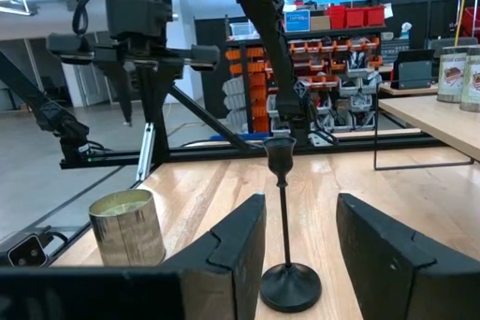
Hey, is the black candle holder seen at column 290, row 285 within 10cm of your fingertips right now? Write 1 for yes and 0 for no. 0
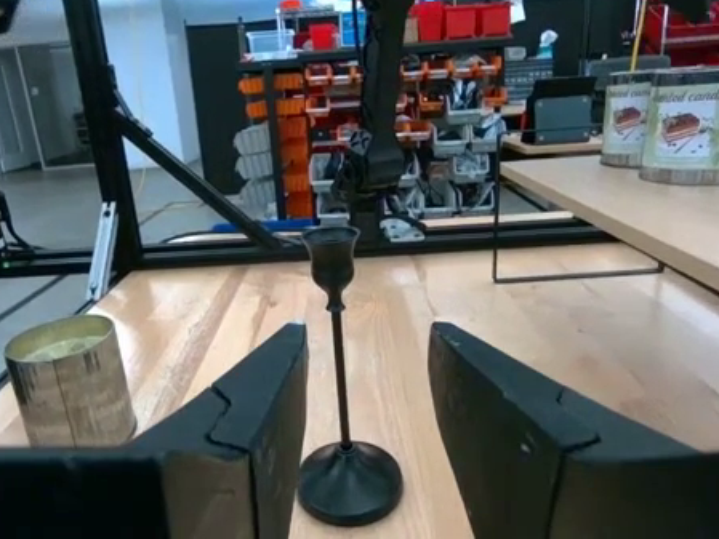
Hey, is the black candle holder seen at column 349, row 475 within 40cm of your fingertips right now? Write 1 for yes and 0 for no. 1
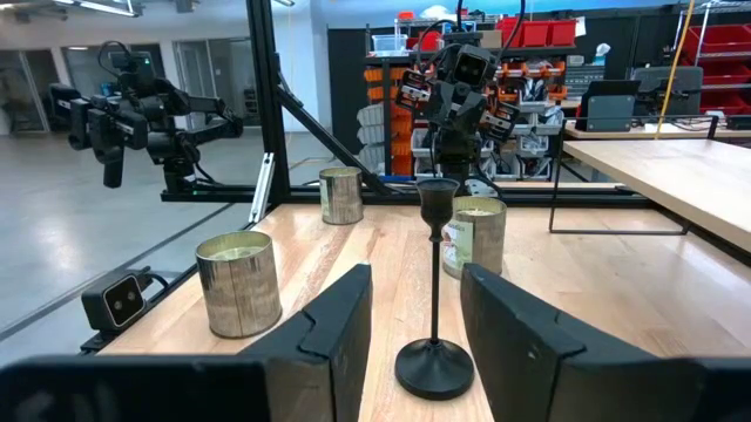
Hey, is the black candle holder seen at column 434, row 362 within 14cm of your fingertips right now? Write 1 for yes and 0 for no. 0
